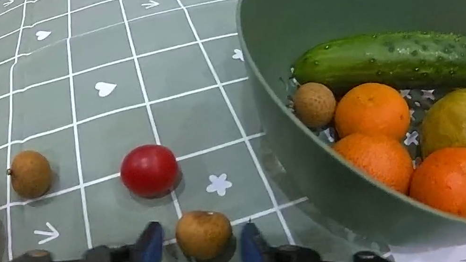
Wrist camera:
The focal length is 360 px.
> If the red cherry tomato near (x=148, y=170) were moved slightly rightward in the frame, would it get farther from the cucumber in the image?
No.
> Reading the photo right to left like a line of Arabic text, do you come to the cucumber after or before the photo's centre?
Before.
